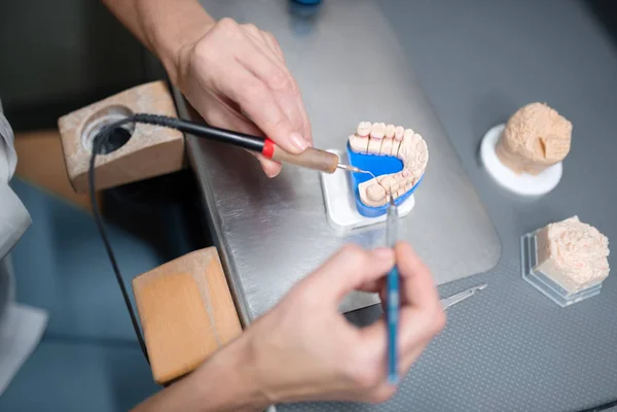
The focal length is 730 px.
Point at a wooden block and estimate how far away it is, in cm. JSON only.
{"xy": [185, 313], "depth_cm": 50.6}
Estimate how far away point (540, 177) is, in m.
0.58
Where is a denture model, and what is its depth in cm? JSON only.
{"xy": [386, 165], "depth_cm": 51.3}
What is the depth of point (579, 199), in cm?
58.4
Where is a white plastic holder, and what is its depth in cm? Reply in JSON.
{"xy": [347, 201], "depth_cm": 52.5}
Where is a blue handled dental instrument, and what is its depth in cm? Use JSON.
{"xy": [392, 294], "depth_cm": 40.4}
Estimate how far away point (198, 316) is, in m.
0.51
